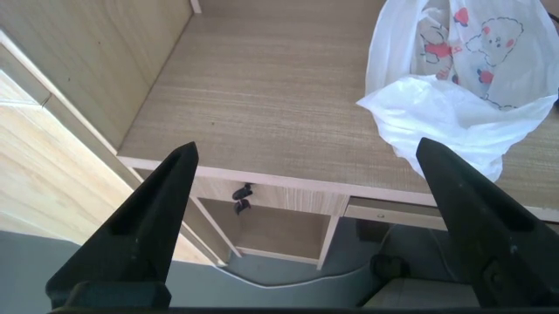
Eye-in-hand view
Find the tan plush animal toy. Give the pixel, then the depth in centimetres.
I can't tell, because I don't see any tan plush animal toy.
How far is the surface at (x=248, y=78) from where the picture was taken? Answer in a sentence.
The depth of the surface at (x=248, y=78) is 43.6cm.
